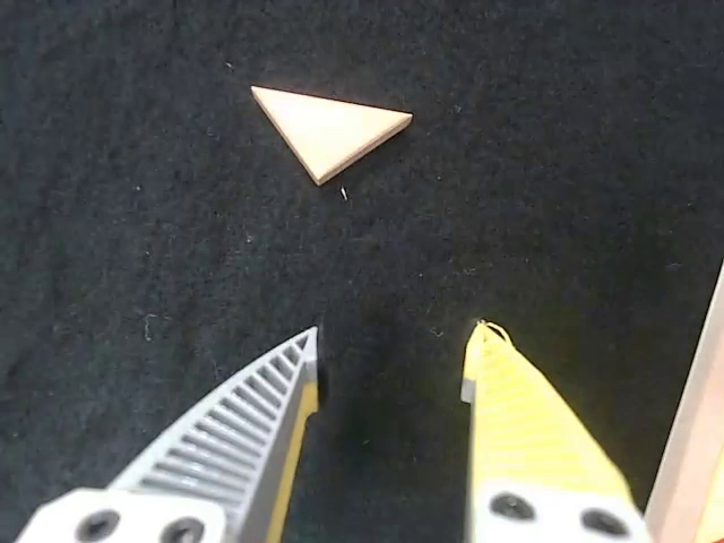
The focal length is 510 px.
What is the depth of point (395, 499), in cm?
14.7
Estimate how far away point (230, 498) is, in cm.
8.0
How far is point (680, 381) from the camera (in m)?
0.15
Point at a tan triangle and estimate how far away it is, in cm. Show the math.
Pixel: (330, 129)
Opposite edges: (317, 183), (332, 100)
Span in the image = √((332 − 317)² + (183 − 100)²) = 84 px
Physical span ≈ 2.7 cm
Depth = focal length × physical span ÷ span in the image = 510 × 2.7 ÷ 84 = 16.4 cm
